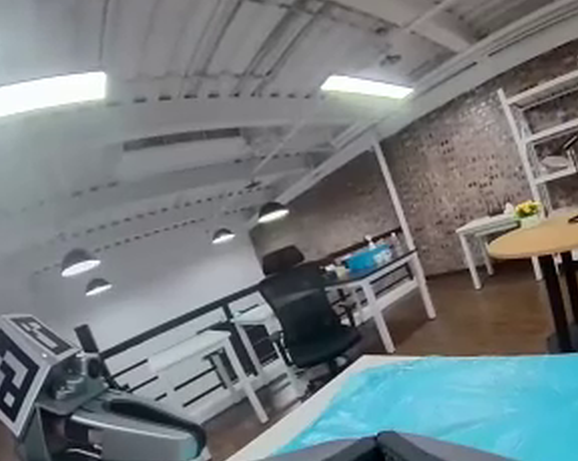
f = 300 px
What distance separates pixel <113, 279> from the camera? [m] Use a full sentence.
=> Along the camera's viewing axis, pixel <113, 279> is 5.78 metres out.
What's the distance from my viewpoint to pixel <265, 403>? [m] Use a full sentence.
=> The range from the camera to pixel <265, 403> is 2.44 metres.
Based on this photo, what's the distance between pixel <456, 327> and pixel <422, 85>? [m] Use a full sentence.
=> As the crow flies, pixel <456, 327> to pixel <422, 85> is 2.85 metres.
